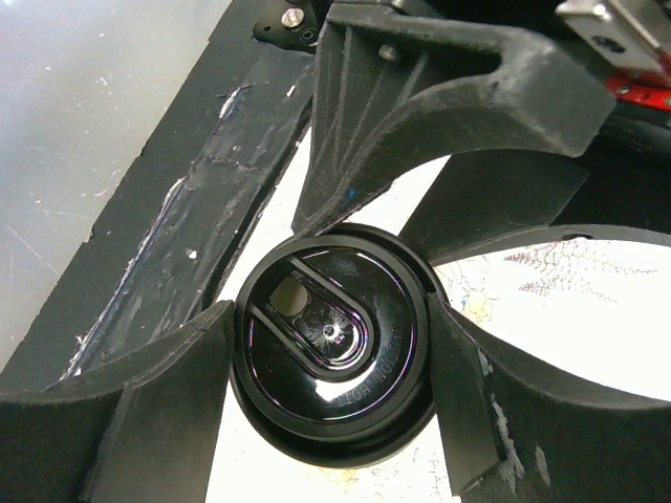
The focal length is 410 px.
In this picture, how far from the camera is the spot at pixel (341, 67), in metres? ~0.140 metres
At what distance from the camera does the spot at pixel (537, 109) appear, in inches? ~2.4 inches
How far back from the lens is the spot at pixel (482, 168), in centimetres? ~15.2 centimetres
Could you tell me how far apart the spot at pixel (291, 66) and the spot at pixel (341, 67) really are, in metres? ~0.219 metres
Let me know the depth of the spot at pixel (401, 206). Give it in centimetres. ~26.6 centimetres
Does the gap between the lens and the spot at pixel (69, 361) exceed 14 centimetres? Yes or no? yes
